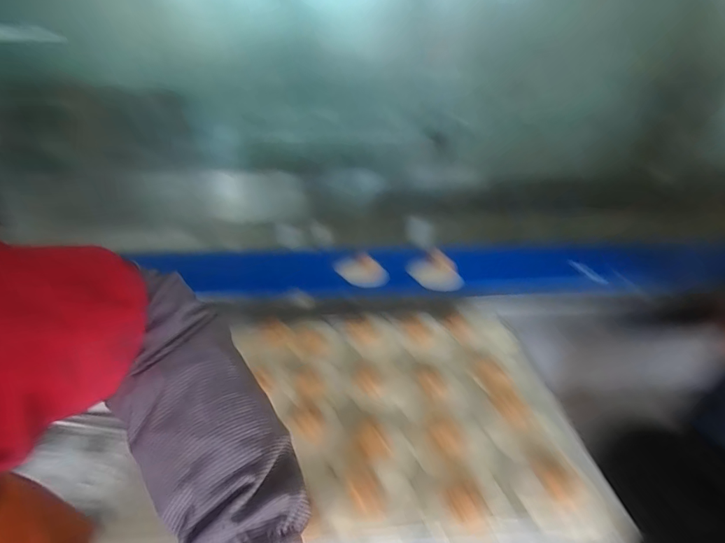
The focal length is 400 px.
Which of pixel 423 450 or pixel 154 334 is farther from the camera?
pixel 423 450

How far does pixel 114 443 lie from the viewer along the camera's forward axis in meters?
1.489

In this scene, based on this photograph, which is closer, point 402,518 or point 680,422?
point 402,518

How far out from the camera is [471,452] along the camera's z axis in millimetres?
522

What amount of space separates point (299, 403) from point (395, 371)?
0.165 m

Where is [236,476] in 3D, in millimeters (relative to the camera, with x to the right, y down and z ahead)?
(-77, 126, 244)

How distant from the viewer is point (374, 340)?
71.5cm

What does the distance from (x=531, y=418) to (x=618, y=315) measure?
1.804 ft

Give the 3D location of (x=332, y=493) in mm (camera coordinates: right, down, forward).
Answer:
(-36, 263, 470)

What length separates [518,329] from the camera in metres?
0.966

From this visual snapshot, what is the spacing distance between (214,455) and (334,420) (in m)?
0.325

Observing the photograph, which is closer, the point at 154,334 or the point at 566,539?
the point at 154,334

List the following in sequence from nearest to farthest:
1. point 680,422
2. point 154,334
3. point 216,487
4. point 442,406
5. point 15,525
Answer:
point 216,487 < point 154,334 < point 15,525 < point 442,406 < point 680,422

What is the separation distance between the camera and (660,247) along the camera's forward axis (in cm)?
122.3

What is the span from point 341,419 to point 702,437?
2.546 ft

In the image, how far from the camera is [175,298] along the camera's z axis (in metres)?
0.311

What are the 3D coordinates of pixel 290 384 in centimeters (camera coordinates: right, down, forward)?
(-11.0, 17.2, 60.3)

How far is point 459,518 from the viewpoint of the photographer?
1.511 feet

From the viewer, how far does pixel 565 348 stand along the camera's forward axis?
38.21 inches

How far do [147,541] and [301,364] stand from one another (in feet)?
0.943

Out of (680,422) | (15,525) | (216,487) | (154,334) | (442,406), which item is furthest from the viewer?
(680,422)

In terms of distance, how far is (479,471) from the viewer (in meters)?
0.501

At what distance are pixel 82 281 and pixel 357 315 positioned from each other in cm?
56.2
